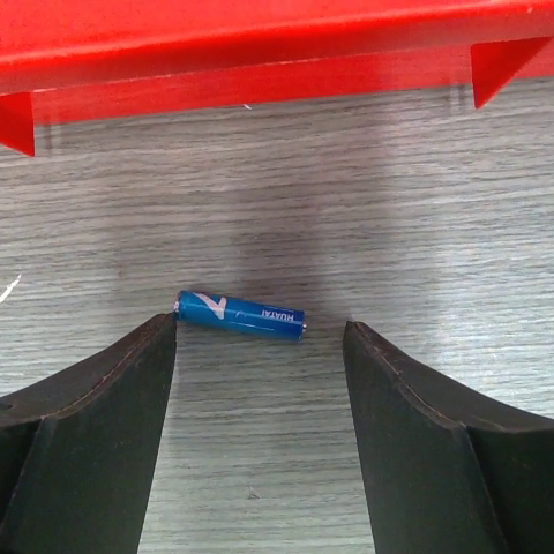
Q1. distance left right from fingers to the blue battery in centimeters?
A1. Left: 0.5 centimetres.

